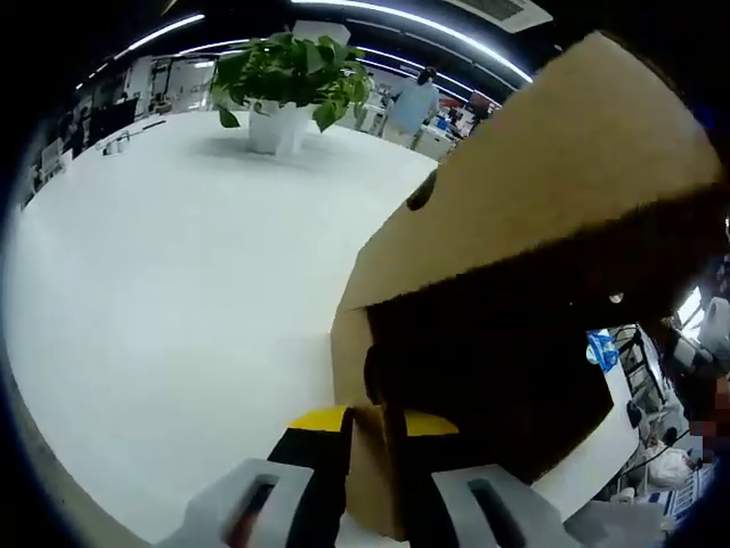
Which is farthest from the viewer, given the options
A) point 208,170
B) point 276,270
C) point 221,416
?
point 208,170

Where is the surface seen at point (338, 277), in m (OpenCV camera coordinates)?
(-0.040, -0.021, 0.255)

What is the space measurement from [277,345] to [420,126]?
2.828 m

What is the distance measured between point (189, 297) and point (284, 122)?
40.3 centimetres

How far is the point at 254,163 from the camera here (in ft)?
1.216

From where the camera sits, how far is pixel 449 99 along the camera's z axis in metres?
4.196

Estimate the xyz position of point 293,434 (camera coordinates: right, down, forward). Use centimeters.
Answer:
(-3.1, 5.2, 7.8)

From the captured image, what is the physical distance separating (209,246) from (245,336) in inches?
4.93

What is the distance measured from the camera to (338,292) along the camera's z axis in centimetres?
24.2

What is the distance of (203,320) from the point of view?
0.167m

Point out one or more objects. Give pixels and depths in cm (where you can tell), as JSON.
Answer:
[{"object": "hinged lid", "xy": [548, 194]}, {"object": "white table", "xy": [171, 262], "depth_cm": 18.4}, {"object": "brown cardboard shoe box", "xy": [376, 343], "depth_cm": 10.5}]

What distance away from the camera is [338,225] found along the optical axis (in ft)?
1.040

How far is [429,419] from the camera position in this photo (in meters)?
0.090

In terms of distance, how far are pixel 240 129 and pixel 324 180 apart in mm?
433

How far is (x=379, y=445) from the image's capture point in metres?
0.086

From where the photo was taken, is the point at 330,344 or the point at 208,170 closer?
the point at 330,344

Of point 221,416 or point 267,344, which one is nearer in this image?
point 221,416

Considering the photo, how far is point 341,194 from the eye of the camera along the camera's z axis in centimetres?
38.2
